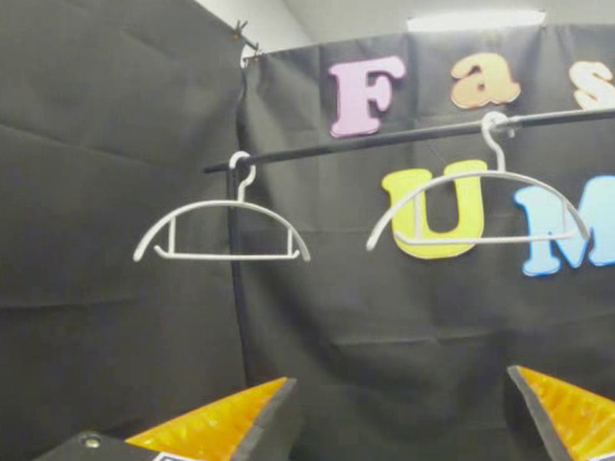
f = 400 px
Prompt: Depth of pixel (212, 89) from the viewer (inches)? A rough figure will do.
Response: 54 inches.

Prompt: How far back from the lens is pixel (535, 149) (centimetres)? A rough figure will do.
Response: 100 centimetres.

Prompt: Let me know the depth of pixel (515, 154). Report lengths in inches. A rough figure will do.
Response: 40 inches.

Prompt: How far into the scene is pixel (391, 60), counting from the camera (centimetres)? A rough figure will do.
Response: 129 centimetres.

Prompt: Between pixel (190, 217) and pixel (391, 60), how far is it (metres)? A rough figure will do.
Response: 0.93 metres.

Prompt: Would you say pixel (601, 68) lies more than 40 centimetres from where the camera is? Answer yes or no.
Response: Yes.

